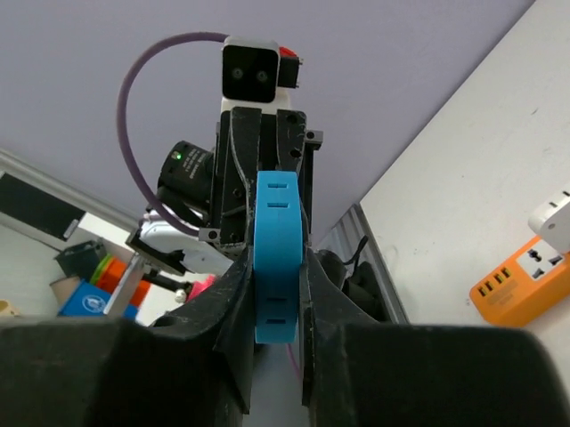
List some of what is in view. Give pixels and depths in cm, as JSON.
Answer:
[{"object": "white plug", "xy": [554, 216], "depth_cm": 28.6}, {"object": "orange strip", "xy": [525, 285], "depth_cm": 33.5}]

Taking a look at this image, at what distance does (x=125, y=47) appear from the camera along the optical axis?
0.615 metres

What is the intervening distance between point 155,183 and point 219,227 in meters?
0.553

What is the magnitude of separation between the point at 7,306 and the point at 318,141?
260.2cm

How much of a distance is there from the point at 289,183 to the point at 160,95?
598mm

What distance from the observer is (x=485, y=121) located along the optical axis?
0.556 m

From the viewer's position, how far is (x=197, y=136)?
0.692 m

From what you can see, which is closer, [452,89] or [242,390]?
[242,390]

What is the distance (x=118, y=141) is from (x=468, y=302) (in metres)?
0.670

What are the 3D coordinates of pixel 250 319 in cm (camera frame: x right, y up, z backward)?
(-1.2, -3.1, -10.1)

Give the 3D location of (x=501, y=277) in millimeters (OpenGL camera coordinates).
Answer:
(218, -69, -361)

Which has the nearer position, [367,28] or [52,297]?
[367,28]

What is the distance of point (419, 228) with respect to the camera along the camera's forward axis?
0.568 metres

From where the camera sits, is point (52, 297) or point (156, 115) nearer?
point (156, 115)

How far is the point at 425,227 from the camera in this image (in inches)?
21.88

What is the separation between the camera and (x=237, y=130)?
23.0cm

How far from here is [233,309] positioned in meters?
0.084

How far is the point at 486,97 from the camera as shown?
0.584 m
